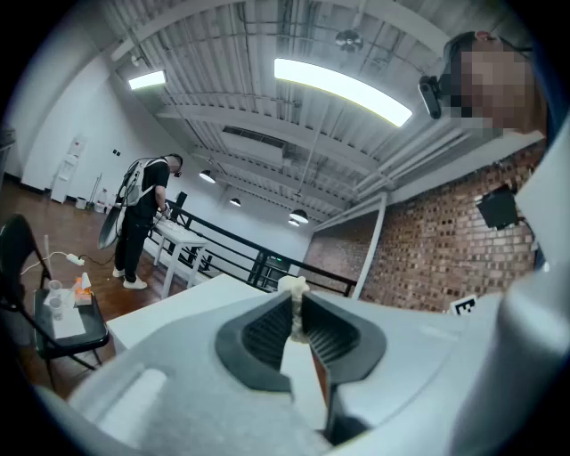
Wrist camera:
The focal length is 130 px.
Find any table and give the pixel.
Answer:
(178,308)
